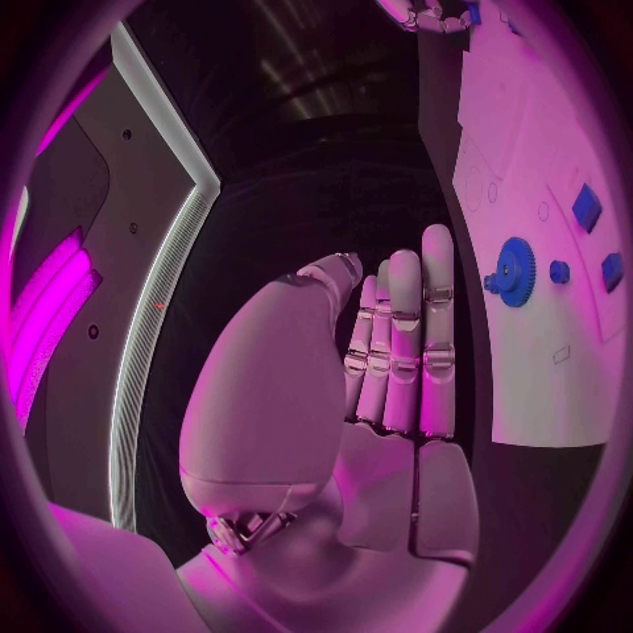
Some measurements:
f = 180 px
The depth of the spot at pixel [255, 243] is 0.989m.
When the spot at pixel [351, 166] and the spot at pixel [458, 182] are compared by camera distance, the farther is the spot at pixel [351, 166].
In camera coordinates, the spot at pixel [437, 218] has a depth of 0.708m.
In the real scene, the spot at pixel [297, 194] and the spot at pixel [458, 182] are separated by 0.926m, point to point.
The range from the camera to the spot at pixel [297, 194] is 1.006m.
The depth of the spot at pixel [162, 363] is 0.981m.
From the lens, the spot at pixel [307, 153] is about 1.114m away.
